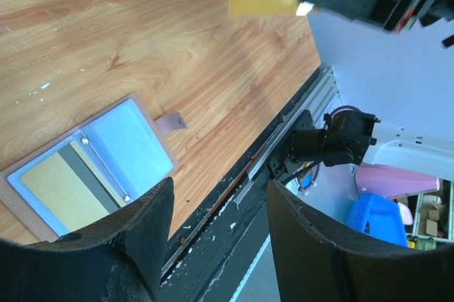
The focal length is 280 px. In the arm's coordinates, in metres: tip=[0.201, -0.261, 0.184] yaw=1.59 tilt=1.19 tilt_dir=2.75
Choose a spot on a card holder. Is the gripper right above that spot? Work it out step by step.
Card holder: pixel (90, 172)
Where the gripper would land: (96, 182)
Offset right in the image ~ -0.007 m
Offset up in the image ~ 0.009 m
Image right, in the arm's axes = (cos(yaw), sin(yaw)) = (cos(1.59), sin(1.59)) = (-0.019, 1.000)
Image up, in the arm's axes = (-sin(yaw), cos(yaw)) = (-1.000, -0.019)
Move = offset right * image right + offset up * image up = -0.007 * (-0.019, 1.000) + 0.009 * (-1.000, -0.019) = (-0.009, -0.007) m
Target = tip + move = (0.201, -0.261) + (-0.009, -0.007) = (0.192, -0.268) m
Distance to move = sqrt((-0.009)**2 + (-0.007)**2) = 0.011 m
Lined up (within 0.02 m)? 0.011 < 0.02, so yes
